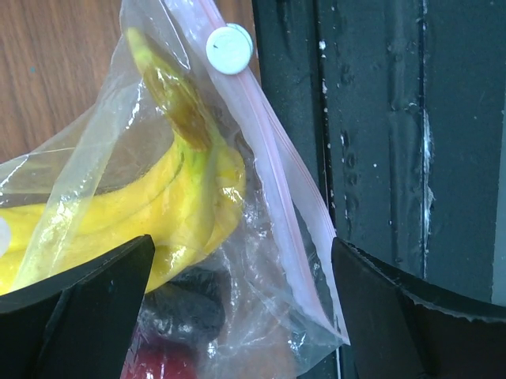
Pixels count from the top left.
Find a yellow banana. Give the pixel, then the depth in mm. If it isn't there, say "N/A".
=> (x=170, y=205), 158 millimeters
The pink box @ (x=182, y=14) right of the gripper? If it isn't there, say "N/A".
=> N/A
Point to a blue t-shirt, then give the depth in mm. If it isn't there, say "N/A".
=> N/A
